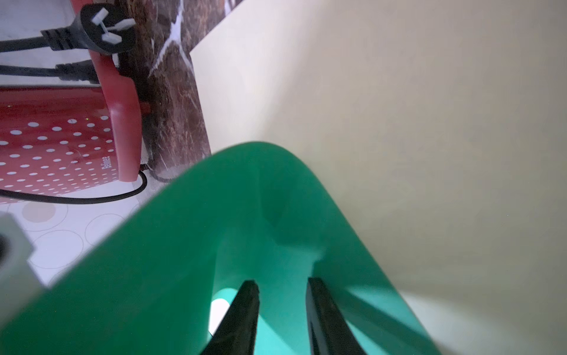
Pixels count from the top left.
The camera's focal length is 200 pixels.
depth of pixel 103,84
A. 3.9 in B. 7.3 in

B

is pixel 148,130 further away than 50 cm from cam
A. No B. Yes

A

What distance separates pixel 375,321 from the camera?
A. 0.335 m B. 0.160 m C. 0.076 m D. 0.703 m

C

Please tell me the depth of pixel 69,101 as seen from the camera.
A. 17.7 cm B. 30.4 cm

A

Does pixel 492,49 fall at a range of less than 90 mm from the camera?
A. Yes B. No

A

